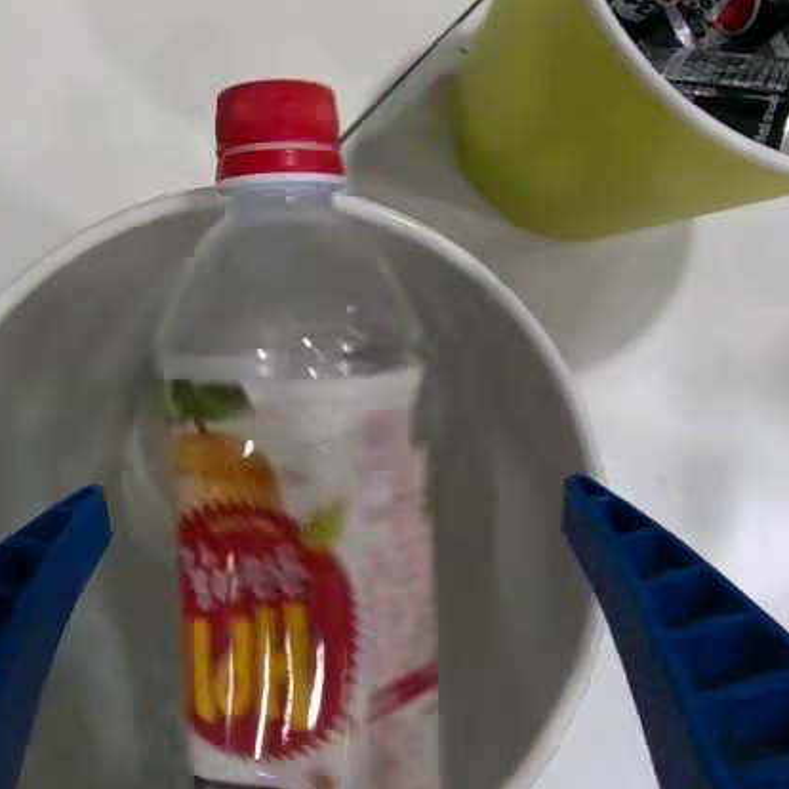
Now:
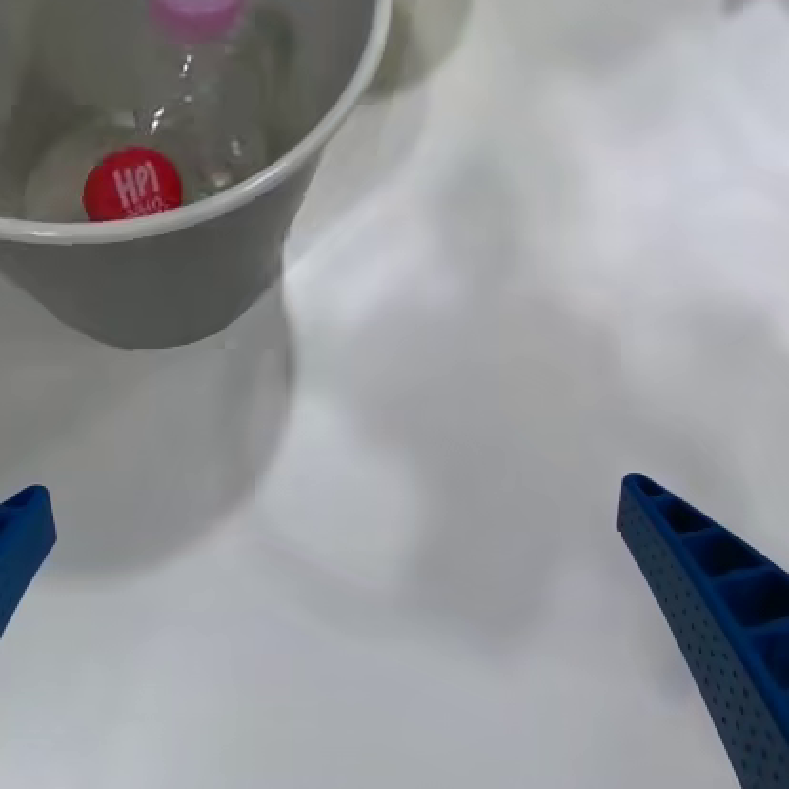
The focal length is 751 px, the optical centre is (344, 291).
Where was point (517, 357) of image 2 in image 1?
[576, 712]
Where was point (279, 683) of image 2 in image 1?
out of view
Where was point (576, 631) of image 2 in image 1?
out of view
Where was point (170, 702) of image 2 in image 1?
out of view
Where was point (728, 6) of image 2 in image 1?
out of view
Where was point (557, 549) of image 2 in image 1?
out of view
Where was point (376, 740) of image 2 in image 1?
out of view
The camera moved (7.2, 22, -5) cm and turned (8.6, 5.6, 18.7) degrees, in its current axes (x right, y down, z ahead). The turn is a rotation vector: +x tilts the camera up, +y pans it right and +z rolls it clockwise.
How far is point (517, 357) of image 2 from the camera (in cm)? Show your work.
In image 1: (576, 712)
Lens distortion: small
With the camera's turn undone = (576, 712) rotated by (-8.6, -5.6, -18.7) degrees = (663, 759)
Parallax in y = 759 - 357 = 402 px
Pixels from centre = 759 - 291 = 468 px
Depth = (focal length · move down - pixels from centre · move ahead) / parallax = (751 · 22 - 468 · (-5)) / 402 = (16522 - (-2340)) / 402 = 18862 / 402 = 46.9 cm
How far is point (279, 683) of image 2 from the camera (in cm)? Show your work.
In image 1: out of view, so can't triangulate
Depth by eye ≈ 38.8 cm
